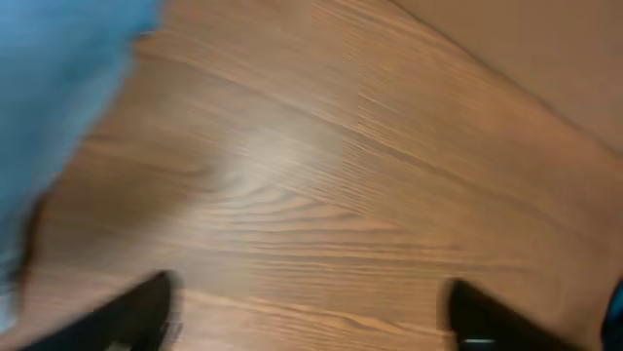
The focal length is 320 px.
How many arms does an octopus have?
Eight arms
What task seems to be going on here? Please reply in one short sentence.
The gripper seems to be held over a wooden surface near some blue cloth-like material, but the exact task isn't clear.
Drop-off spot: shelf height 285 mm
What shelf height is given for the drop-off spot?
285 mm
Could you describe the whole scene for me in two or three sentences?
The view looks down on a brown wooden surface with visible grain. Something blue that looks like fabric is at the upper left, and a plain brown area fills the upper right corner. Two blurry dark gripper tips show at the bottom, and a dark object with a bit of blue peeks in at the right edge.
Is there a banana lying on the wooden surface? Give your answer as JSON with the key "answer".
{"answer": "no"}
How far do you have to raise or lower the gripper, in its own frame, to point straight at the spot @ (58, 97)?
up: 0.8 inches
